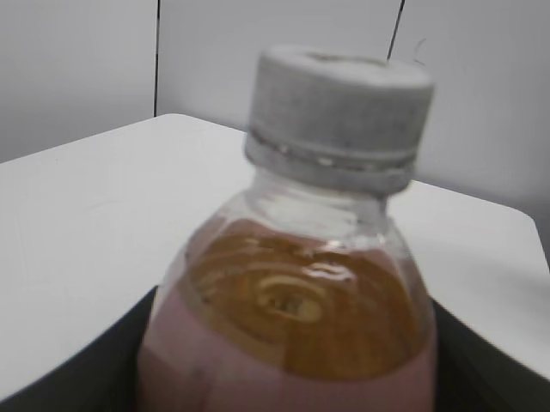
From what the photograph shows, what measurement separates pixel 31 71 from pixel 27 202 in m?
0.232

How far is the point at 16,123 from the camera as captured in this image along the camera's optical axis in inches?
21.51

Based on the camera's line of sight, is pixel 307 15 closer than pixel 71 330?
No

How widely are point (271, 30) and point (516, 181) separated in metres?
0.391

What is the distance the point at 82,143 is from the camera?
0.535 meters

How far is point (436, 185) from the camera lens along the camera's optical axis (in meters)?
0.593

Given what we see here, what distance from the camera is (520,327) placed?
33.6cm

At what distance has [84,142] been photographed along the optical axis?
539 millimetres

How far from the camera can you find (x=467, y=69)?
21.05 inches

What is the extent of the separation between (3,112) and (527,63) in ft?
2.086

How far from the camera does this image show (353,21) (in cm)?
57.1

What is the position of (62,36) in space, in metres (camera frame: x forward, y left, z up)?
(0.558, 0.278, 0.204)

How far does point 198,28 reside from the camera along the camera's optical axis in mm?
655

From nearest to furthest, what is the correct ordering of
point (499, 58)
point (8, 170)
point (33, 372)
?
point (33, 372) < point (8, 170) < point (499, 58)

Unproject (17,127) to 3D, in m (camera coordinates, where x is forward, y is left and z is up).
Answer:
(0.550, 0.331, 0.083)

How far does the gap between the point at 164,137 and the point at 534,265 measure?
1.550 ft

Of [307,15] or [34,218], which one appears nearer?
[34,218]

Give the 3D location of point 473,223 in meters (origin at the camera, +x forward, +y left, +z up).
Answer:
(0.492, -0.230, -0.037)

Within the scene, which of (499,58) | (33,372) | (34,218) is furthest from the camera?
(499,58)

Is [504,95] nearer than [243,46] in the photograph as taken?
Yes

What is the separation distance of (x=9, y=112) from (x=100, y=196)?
21.8 cm

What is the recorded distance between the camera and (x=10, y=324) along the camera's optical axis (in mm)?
265

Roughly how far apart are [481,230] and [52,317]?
0.429 metres
